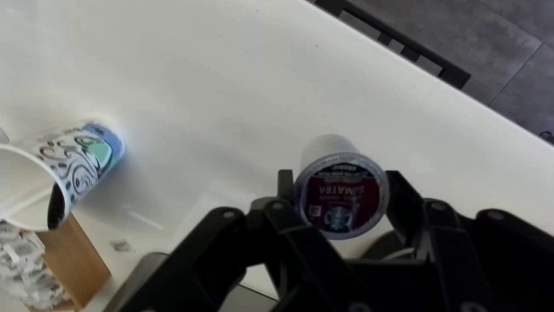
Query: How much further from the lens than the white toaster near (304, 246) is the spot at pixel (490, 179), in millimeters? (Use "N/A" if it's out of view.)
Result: N/A
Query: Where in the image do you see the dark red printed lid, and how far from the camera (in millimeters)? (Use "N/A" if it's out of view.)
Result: (342, 197), 155 mm
